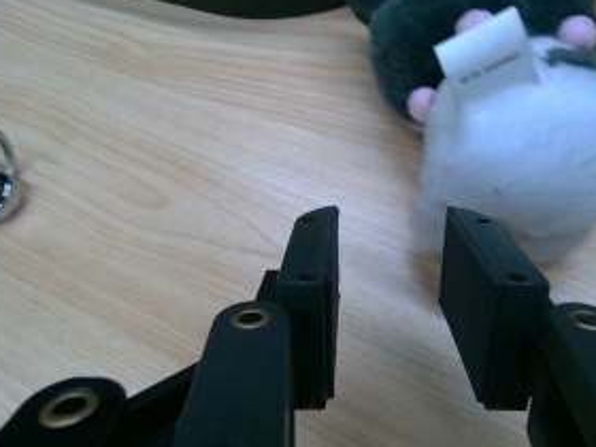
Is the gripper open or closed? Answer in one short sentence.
The gripper is open.

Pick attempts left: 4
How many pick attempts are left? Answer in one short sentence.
There are 4 pick attempts left.

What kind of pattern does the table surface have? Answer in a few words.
Light wood grain

If you measured straight from the plush @ (528, 143) to the spot at pixel (160, 30) with a ruler, what would you get? Measure in millimetres.
182 mm

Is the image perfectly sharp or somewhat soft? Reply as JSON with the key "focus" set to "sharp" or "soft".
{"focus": "soft"}

